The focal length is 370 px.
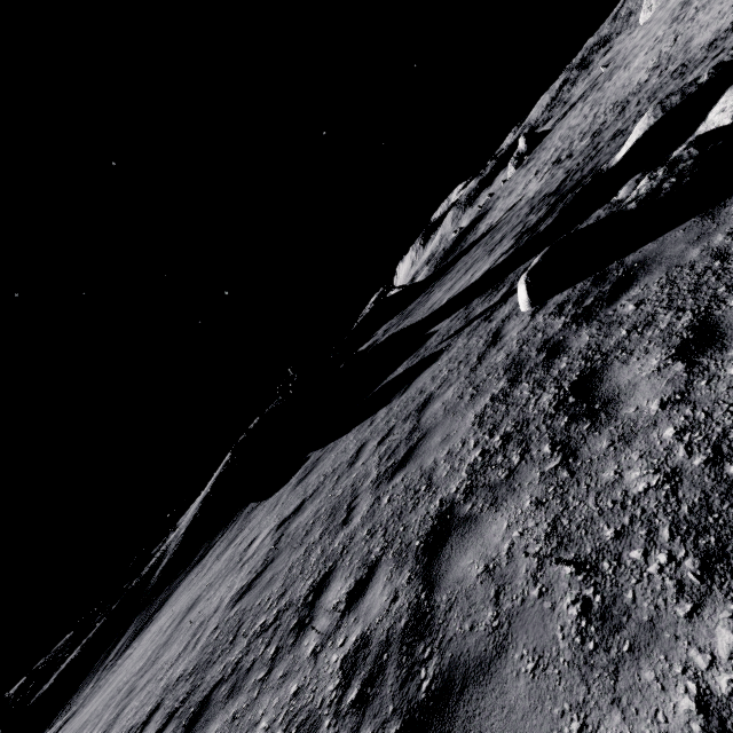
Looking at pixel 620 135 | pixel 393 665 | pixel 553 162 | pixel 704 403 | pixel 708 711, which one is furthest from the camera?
pixel 553 162

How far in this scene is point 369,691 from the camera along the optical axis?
115 inches

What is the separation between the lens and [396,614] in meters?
3.37

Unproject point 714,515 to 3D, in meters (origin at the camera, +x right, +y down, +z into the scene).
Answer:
(1.93, 0.83, 2.04)

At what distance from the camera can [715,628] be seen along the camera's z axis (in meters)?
1.68

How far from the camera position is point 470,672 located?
7.88ft

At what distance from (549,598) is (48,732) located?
21238 millimetres

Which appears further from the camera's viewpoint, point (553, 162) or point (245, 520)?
point (553, 162)

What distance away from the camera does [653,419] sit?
288 cm

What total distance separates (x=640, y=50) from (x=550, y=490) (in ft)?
238

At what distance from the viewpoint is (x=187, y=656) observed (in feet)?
22.4

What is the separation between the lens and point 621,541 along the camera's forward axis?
2.32m

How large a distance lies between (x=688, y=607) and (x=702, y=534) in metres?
0.42

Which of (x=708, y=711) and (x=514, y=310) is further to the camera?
(x=514, y=310)

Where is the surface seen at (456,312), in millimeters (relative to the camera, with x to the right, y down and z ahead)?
(3494, -2114, 14242)

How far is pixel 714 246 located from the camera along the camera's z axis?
4199 mm

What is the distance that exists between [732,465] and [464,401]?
160 inches

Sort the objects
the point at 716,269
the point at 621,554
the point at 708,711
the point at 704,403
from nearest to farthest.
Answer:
1. the point at 708,711
2. the point at 621,554
3. the point at 704,403
4. the point at 716,269

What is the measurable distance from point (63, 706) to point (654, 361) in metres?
24.0

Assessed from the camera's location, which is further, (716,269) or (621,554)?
(716,269)

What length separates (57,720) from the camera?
47.2ft

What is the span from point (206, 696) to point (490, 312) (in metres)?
9.53

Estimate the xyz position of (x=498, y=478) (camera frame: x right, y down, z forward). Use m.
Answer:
(1.37, 1.16, 3.79)
